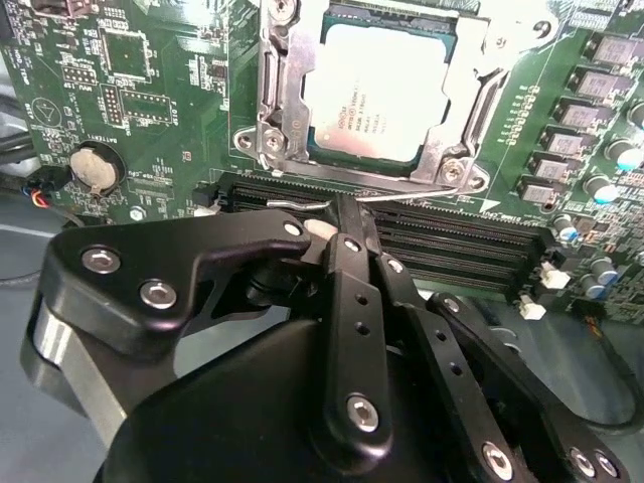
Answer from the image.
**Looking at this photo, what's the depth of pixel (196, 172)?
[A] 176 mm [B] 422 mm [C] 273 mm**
A

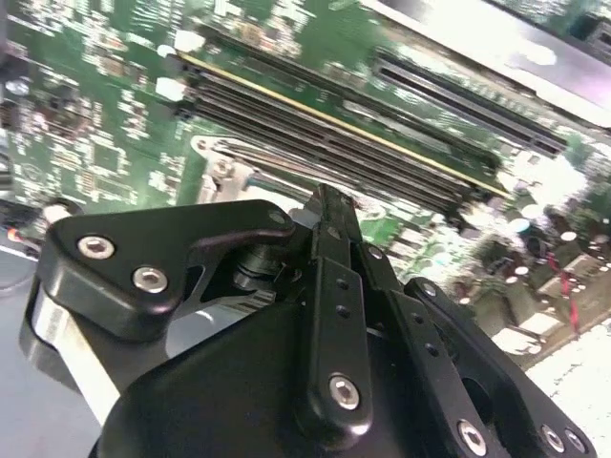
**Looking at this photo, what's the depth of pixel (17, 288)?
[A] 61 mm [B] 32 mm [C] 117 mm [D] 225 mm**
D

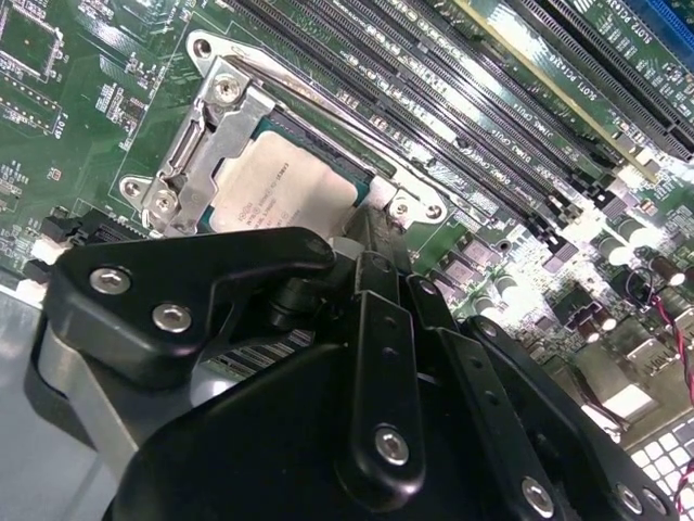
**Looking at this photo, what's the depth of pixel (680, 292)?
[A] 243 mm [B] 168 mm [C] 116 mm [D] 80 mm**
B

